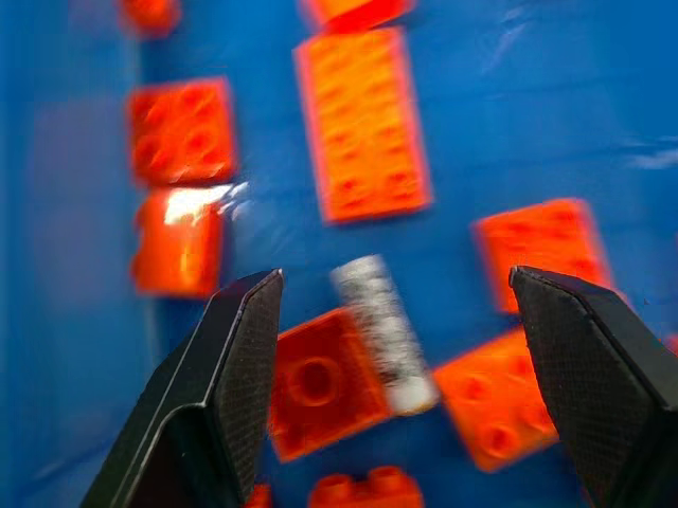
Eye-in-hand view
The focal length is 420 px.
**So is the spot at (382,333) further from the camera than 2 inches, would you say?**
yep

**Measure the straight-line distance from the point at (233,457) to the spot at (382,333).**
around 2.3 inches

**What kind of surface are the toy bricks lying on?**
A shiny blue surface

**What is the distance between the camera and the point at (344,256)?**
around 5.2 inches

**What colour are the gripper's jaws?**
The gripper's jaws are black.

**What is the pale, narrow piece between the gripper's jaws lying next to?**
It is lying right next to an orange-red block with a round hollow in it.

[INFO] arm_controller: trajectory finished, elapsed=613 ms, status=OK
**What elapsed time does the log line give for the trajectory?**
613 ms

